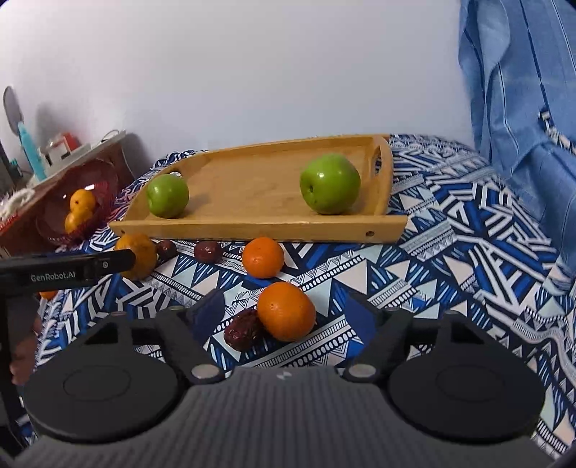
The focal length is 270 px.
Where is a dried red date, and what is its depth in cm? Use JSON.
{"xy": [243, 333], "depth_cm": 16.8}
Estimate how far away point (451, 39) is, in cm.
38.3
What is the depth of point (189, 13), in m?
0.469
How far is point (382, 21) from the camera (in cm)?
40.8
